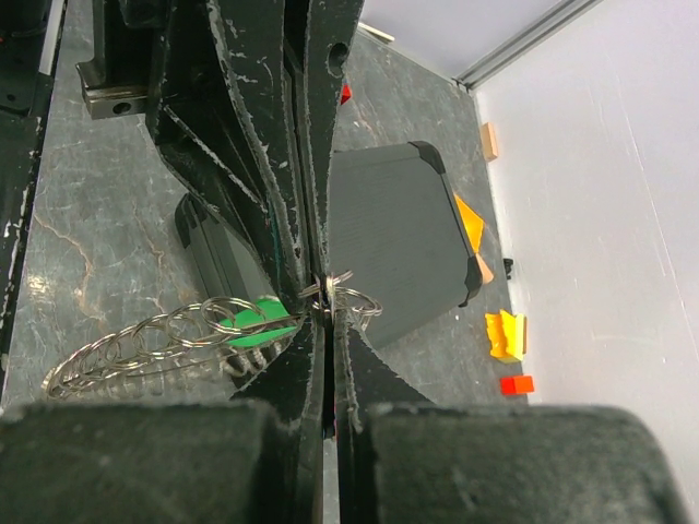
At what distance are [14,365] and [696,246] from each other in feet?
2.595

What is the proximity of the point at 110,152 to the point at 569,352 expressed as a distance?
703mm

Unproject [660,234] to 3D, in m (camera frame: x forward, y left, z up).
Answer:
(0.683, -0.444, 0.040)

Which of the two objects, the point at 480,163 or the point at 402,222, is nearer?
the point at 402,222

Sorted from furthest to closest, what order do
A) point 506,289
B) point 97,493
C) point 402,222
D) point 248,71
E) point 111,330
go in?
point 506,289 > point 402,222 > point 111,330 > point 248,71 > point 97,493

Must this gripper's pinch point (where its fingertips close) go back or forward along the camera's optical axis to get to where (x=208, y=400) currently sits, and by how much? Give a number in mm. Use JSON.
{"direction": "forward", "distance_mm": 296}

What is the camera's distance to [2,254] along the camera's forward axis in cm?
37.2

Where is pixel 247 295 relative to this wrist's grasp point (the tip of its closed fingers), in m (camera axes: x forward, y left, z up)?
(0.248, 0.081, -0.011)

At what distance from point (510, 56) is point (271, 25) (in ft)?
3.072

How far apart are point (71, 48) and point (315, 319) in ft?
1.577

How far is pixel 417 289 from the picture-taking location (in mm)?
523

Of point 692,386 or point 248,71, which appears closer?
point 248,71

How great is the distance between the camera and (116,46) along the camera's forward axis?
146mm

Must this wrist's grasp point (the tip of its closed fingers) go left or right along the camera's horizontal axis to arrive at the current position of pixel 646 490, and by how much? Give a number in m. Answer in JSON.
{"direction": "right", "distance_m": 0.025}

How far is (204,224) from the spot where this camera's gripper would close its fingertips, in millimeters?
299

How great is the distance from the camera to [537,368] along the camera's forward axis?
2.601 ft

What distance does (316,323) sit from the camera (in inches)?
4.99

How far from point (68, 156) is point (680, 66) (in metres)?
0.809

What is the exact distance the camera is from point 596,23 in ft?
2.635

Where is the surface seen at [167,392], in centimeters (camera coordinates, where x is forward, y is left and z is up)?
(42.6, 16.7, -12.0)

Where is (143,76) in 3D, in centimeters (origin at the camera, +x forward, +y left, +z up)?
(16.0, 7.1, 6.4)

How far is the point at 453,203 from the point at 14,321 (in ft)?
1.575

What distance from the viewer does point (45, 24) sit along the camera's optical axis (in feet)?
1.432

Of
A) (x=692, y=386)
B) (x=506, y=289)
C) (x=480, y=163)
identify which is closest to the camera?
(x=692, y=386)

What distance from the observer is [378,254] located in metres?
0.496

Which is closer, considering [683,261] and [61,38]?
[61,38]

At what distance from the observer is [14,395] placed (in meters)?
0.350
